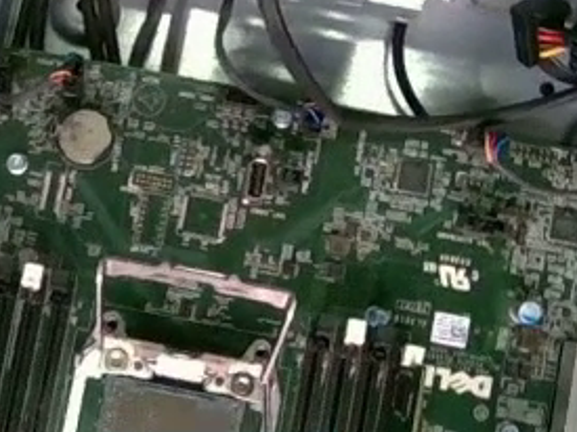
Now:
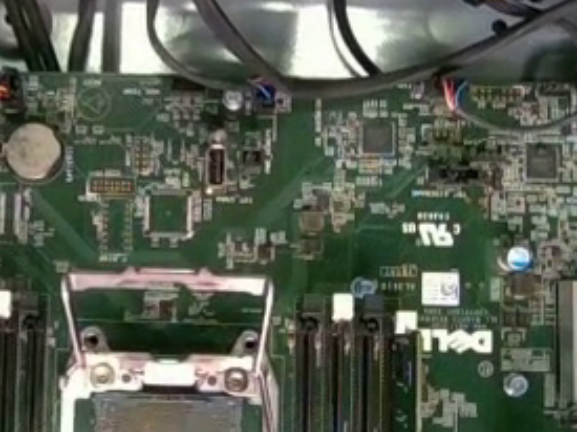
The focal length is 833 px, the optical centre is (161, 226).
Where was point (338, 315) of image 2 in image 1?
[350, 339]
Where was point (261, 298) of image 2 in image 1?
[282, 311]
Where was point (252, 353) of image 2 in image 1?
[263, 361]
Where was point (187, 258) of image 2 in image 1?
[214, 262]
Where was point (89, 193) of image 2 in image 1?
[131, 185]
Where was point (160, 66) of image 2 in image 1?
[218, 74]
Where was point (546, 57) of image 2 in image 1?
out of view
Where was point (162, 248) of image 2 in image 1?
[192, 248]
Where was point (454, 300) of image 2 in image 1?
[461, 343]
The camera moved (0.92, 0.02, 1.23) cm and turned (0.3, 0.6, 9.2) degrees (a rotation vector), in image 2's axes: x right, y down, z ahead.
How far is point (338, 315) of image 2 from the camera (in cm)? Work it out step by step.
In image 1: (350, 339)
Lens distortion: small
Corrected for the turn = (350, 339) rotated by (-0.3, -0.6, -9.2) degrees = (357, 312)
Shift in x = 357 - 338 = 19 px
Pixels from centre = 357 - 161 = 196 px
Depth = (focal length * move right - pixels from centre * move ahead) / shift = (833 * 0.92 - 196 * 1.23) / 19 = (766.36 - 241.08) / 19 = 525.28 / 19 = 27.6 cm
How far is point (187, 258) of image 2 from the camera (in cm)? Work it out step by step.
In image 1: (214, 262)
Lens distortion: small
Corrected for the turn = (214, 262) rotated by (-0.3, -0.6, -9.2) degrees = (211, 258)
Shift in x = 211 - 187 = 24 px
Pixels from centre = 211 - 161 = 50 px
Depth = (focal length * move right - pixels from centre * move ahead) / shift = (833 * 0.92 - 50 * 1.23) / 24 = (766.36 - 61.5) / 24 = 704.86 / 24 = 29.4 cm
